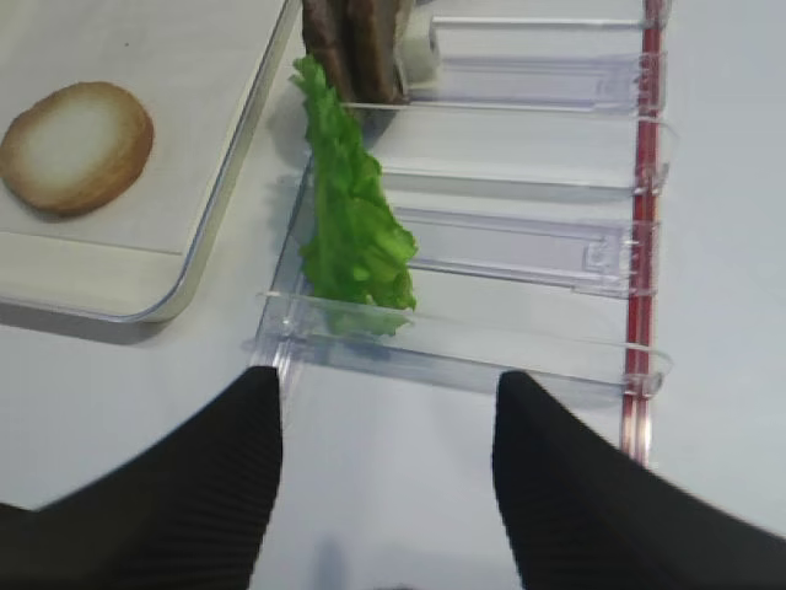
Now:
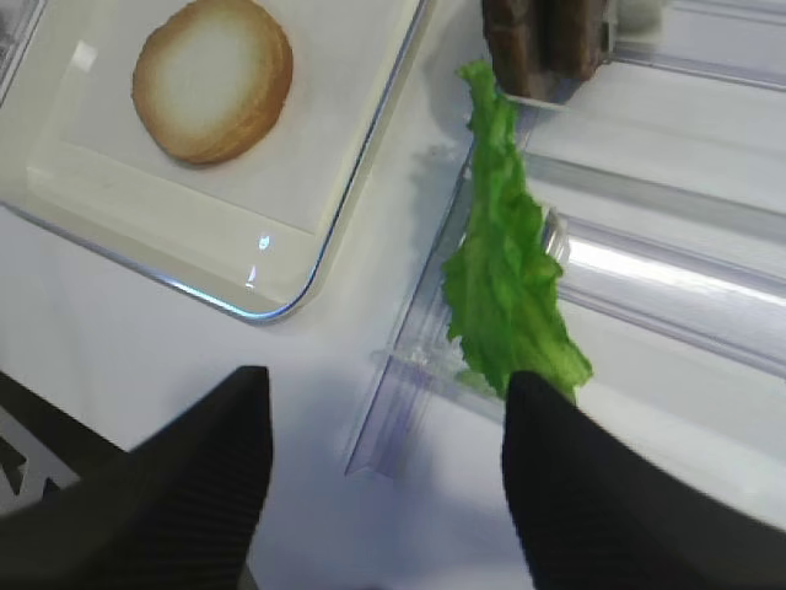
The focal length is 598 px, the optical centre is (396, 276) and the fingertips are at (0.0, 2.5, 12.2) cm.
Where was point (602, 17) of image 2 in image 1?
[391, 56]
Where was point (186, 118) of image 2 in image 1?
[51, 174]
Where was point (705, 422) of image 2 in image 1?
[520, 330]
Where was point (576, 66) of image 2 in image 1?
[378, 83]
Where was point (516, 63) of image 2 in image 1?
[334, 78]
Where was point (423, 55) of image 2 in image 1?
[265, 118]
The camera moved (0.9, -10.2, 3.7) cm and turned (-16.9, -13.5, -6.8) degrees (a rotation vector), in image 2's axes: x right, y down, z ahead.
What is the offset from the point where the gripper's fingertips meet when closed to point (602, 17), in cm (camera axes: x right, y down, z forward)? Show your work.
In image 1: (391, 56)
Lens distortion: small
Corrected for the turn = (391, 56) rotated by (16.9, 13.5, 6.8) degrees = (592, -179)
Disparity in y = -179 - 17 = -196 px
Pixels from centre = -179 - 276 = -455 px
Depth = (focal length × move down - pixels from centre × move ahead) / disparity = (598 × (-10.2) - (-455) × 3.7) / (-196) = (-6099.6 - (-1683.5)) / (-196) = -4416.1 / (-196) = 22.5 cm
Right of the camera = (x - centre x) × depth / focal length = (602 - 396) × 22.5 / 598 = 7.8 cm
Down from the camera = (y - centre y) × depth / focal length = (17 - 276) × 22.5 / 598 = -9.7 cm
Offset = (right, down, depth) - fingertips = (7.8, -9.7, 22.5) - (0.0, 2.5, 12.2) = (7.8, -12.2, 10.3) cm
Between the fingers? no
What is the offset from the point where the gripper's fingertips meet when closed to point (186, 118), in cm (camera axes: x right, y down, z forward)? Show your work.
In image 1: (51, 174)
Lens distortion: small
Corrected for the turn = (51, 174) rotated by (16.9, 13.5, 6.8) degrees = (219, -36)
Disparity in y = -36 - 118 = -154 px
Pixels from centre = -36 - 276 = -312 px
Depth = (focal length × move down - pixels from centre × move ahead) / disparity = (598 × (-10.2) - (-312) × 3.7) / (-154) = (-6099.6 - (-1154.4)) / (-154) = -4945.2 / (-154) = 32.1 cm
Right of the camera = (x - centre x) × depth / focal length = (186 - 396) × 32.1 / 598 = -11.3 cm
Down from the camera = (y - centre y) × depth / focal length = (118 - 276) × 32.1 / 598 = -8.5 cm
Offset = (right, down, depth) - fingertips = (-11.3, -8.5, 32.1) - (0.0, 2.5, 12.2) = (-11.3, -11.0, 19.9) cm
Between the fingers? no
